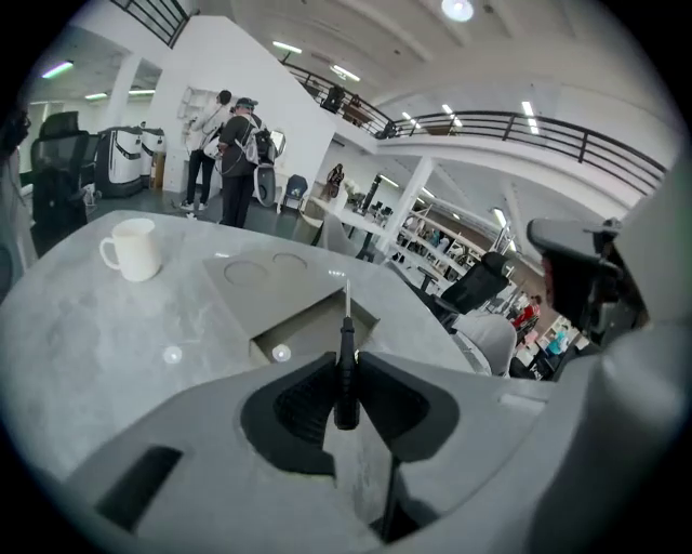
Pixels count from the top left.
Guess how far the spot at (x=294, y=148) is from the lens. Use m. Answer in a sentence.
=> The spot at (x=294, y=148) appears at a camera distance of 2.76 m.
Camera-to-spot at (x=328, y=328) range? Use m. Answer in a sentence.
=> As far as I can tell, the spot at (x=328, y=328) is 0.31 m from the camera.
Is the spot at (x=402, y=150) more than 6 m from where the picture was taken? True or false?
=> False.
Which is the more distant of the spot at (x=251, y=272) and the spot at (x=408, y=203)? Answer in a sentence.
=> Depth comparison of the spot at (x=251, y=272) and the spot at (x=408, y=203): the farther is the spot at (x=408, y=203).
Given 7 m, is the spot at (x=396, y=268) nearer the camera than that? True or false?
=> True.
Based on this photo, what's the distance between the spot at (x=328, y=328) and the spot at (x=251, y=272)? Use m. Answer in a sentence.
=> The straight-line distance between the spot at (x=328, y=328) and the spot at (x=251, y=272) is 0.18 m.
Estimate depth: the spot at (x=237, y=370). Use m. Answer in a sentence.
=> From where the picture was taken, the spot at (x=237, y=370) is about 0.18 m away.
